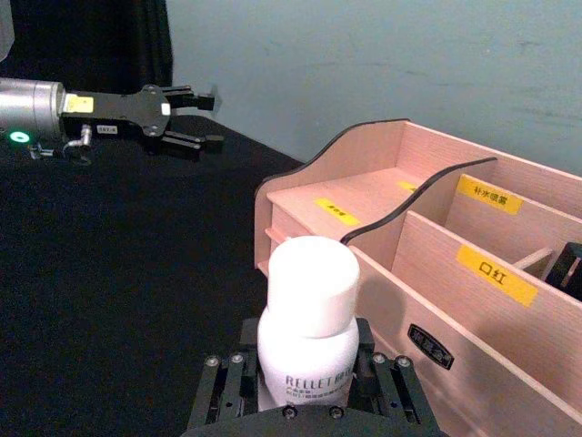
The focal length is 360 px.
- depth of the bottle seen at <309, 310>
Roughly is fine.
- The camera is 12 centimetres from the bottle seen at <309, 310>.
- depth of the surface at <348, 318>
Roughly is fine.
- The camera is 13 centimetres from the surface at <348, 318>.
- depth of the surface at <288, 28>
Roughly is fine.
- The camera is 59 centimetres from the surface at <288, 28>.
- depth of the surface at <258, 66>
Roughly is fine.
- The camera is 67 centimetres from the surface at <258, 66>.
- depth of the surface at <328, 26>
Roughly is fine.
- The camera is 52 centimetres from the surface at <328, 26>.
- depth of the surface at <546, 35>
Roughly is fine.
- The camera is 33 centimetres from the surface at <546, 35>.
